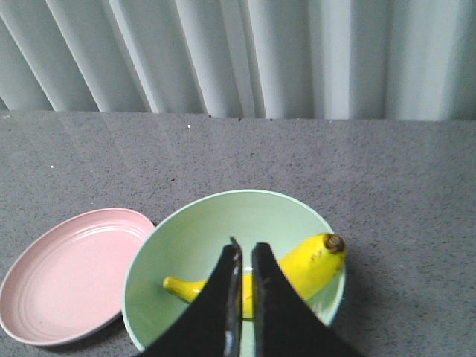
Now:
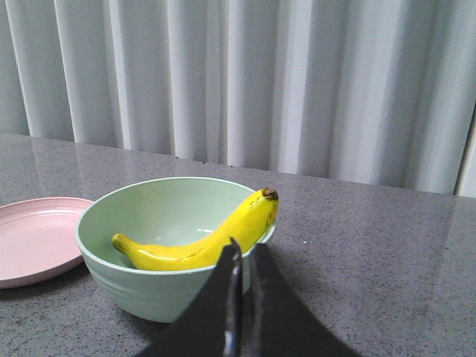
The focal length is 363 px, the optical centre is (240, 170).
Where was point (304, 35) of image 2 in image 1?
out of view
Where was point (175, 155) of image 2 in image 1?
[207, 112]
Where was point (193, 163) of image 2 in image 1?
[228, 122]
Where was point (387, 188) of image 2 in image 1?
[462, 124]
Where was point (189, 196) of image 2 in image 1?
[233, 212]
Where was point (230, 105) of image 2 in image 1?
[257, 50]
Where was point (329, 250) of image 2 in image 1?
[402, 239]
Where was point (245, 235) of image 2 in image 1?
[308, 287]
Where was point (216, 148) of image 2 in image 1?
[250, 98]
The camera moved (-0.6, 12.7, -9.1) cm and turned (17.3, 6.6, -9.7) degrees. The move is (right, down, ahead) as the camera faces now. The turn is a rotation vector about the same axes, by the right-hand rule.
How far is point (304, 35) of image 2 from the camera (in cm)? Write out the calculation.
In image 1: out of view, so can't triangulate
Depth ≈ 66.3 cm
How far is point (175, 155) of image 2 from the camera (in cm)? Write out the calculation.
In image 1: (207, 112)
Lens distortion: small
Corrected for the turn = (207, 112) rotated by (-17.3, -6.6, 9.7) degrees = (165, 214)
Parallax in y = 214 − 155 = 59 px
Pixels from centre = 214 − 170 = 44 px
Depth = (focal length × move down − pixels from centre × move ahead) / parallax = (363 × 12.7 − 44 × (-9.1)) / 59 = (4610.1 − (-400.4)) / 59 = 5010.5 / 59 = 84.9 cm
